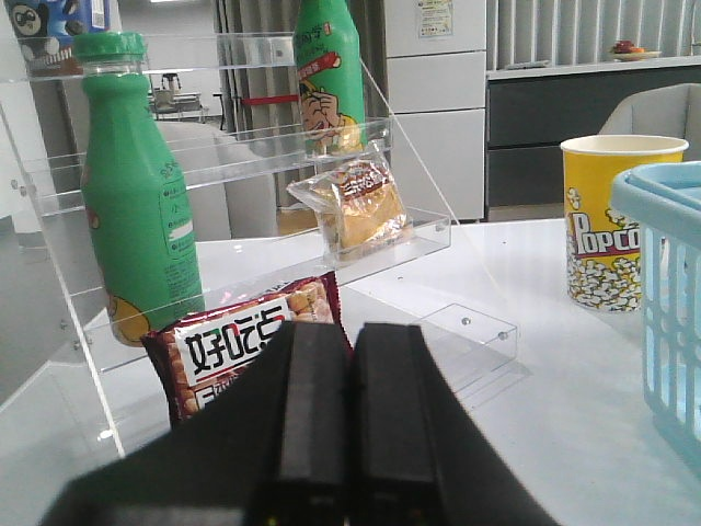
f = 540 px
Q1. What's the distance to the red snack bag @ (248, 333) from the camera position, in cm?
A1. 35.8 cm

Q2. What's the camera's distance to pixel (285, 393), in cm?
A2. 8.8 cm

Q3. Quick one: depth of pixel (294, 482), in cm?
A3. 7.2 cm

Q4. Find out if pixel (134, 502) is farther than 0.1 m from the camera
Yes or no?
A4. No

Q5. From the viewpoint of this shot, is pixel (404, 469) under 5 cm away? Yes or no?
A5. No

